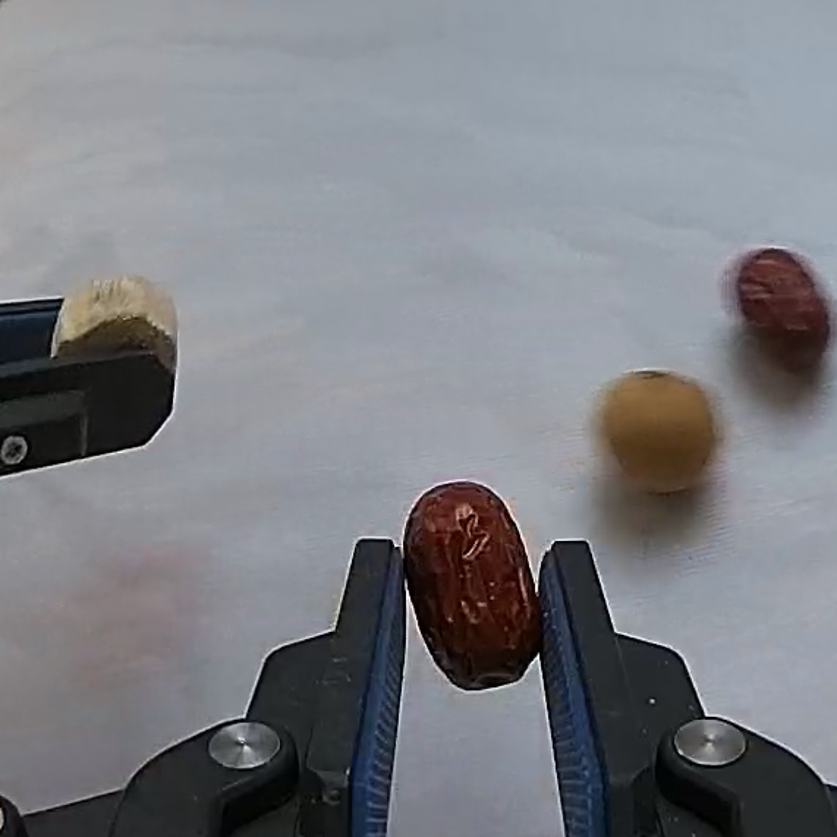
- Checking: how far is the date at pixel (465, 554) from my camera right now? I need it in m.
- 0.114 m
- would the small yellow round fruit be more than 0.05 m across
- no
